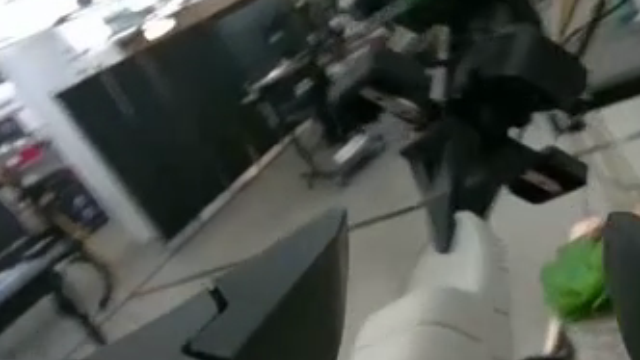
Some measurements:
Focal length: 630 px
The camera depth at pixel (159, 199) is 16.3 feet.
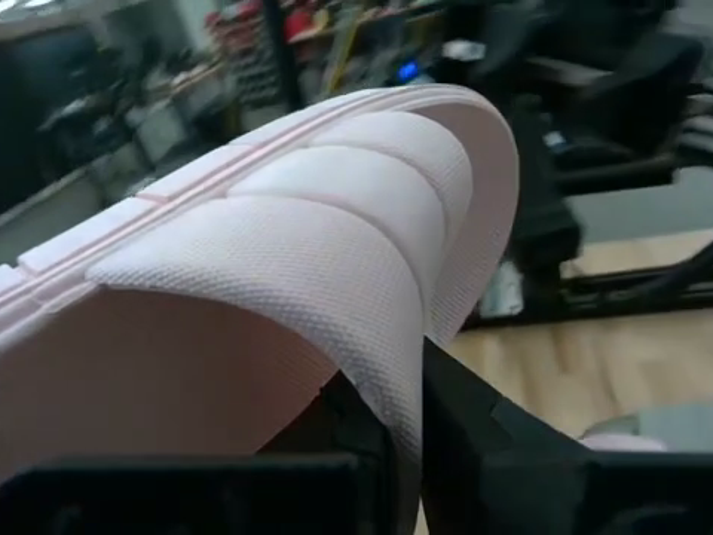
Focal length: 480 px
The camera depth at pixel (265, 138) is 0.4 feet.
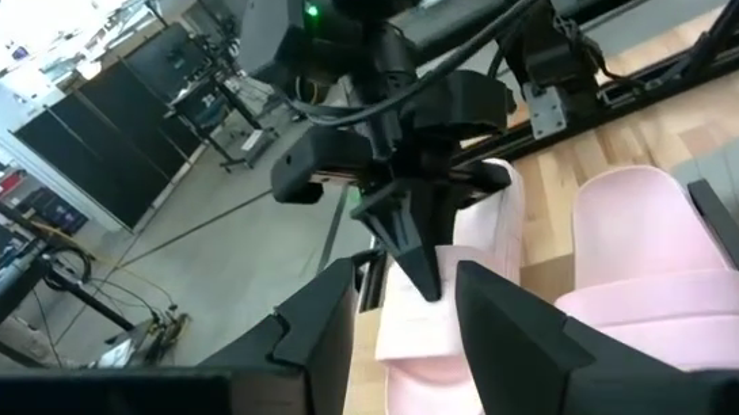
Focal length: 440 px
The camera depth at pixel (223, 15) is 15.2 feet.
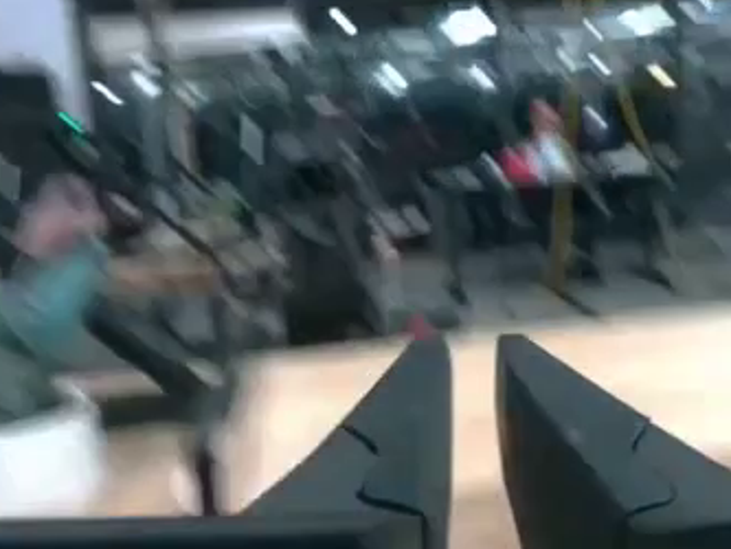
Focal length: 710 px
The camera depth at pixel (209, 36) is 15.4 feet.
